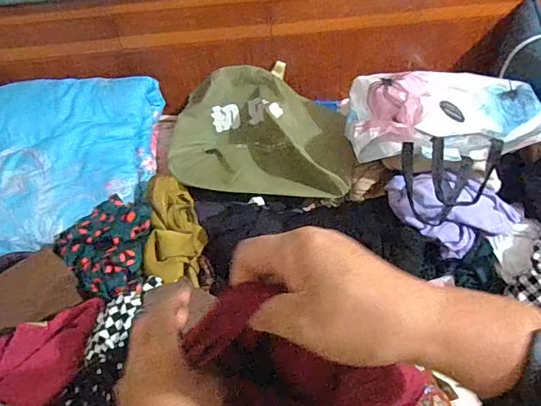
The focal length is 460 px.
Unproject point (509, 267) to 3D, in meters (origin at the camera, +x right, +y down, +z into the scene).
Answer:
(0.471, 0.126, 0.904)

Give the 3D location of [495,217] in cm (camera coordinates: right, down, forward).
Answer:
(45.2, 2.8, 91.9)

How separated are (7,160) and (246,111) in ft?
1.935

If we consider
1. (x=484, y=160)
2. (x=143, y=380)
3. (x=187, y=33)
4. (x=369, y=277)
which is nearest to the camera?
(x=369, y=277)

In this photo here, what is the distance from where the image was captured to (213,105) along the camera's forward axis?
1251 millimetres

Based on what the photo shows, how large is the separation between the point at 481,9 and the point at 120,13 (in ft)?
3.102

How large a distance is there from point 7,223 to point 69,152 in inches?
7.94

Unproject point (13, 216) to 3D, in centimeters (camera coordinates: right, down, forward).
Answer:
(-55.9, 2.8, 100.0)

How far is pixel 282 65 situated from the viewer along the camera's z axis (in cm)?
124.7

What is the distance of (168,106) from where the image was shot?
1313mm

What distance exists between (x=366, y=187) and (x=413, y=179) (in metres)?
0.130

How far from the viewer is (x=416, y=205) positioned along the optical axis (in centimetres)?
92.6

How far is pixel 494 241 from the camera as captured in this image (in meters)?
0.919

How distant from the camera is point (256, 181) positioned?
107.6 centimetres

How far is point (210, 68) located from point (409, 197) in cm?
67.2

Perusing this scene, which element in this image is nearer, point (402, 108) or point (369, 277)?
point (369, 277)

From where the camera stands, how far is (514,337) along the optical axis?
0.218 metres

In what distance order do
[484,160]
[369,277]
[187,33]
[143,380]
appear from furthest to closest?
[187,33], [484,160], [143,380], [369,277]

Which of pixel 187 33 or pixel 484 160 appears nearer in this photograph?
pixel 484 160

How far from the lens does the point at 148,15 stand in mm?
1182

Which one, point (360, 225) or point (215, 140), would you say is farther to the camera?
point (215, 140)

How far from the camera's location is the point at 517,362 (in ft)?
0.705

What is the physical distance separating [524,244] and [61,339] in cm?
88.3
